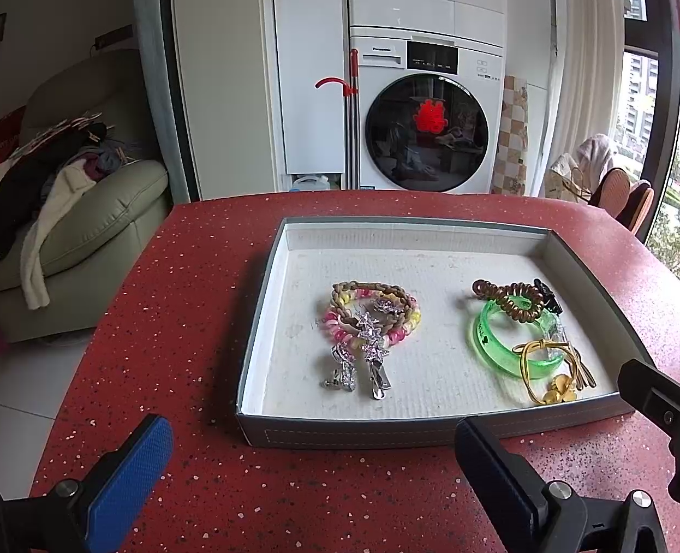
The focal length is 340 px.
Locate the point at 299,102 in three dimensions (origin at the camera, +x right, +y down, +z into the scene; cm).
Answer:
(-13.9, -66.2, 115.2)

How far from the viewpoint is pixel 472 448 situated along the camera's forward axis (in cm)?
8.7

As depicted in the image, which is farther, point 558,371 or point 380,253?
point 380,253

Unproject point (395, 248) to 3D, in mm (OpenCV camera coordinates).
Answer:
(55, -29, 331)

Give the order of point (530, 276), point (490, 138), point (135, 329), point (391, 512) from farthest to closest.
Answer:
point (490, 138)
point (530, 276)
point (135, 329)
point (391, 512)

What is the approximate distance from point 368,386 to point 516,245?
0.241m

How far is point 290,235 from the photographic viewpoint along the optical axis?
321 mm

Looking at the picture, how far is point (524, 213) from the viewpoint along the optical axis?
0.440 meters

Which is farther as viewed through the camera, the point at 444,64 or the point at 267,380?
the point at 444,64

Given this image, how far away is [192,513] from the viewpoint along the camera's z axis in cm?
13.0

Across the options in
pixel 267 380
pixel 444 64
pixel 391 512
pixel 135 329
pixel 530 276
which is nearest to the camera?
pixel 391 512

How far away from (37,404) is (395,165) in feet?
5.124

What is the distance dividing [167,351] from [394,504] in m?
0.191

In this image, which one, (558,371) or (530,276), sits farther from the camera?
(530,276)

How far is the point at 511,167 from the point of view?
1.311 meters

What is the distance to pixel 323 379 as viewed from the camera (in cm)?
20.3

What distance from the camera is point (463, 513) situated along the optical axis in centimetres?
13.3

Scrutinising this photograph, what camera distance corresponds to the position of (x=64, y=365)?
0.831 metres

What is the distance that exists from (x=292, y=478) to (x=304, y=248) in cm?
22.2

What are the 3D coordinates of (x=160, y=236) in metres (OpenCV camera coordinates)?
(-0.222, -0.056, 0.378)

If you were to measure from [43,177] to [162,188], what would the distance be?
16.21 inches

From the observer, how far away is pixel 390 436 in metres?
0.154

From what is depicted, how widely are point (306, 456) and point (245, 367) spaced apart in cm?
5.9
